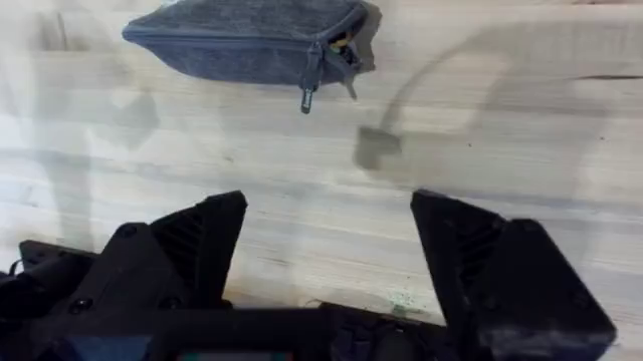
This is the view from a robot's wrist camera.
**Can you tell me which is farther away, pixel x=202, y=116 or the bag @ x=246, y=40? Reply in plain English.**
Pixel x=202, y=116 is more distant.

**Report the depth value at pixel x=400, y=183. Answer in cm. Reply in plain English.**
Its depth is about 38.8 centimetres.

**Report the depth value at pixel x=397, y=251. Answer in cm. Reply in plain English.**
Roughly 41.0 centimetres from the viewpoint.

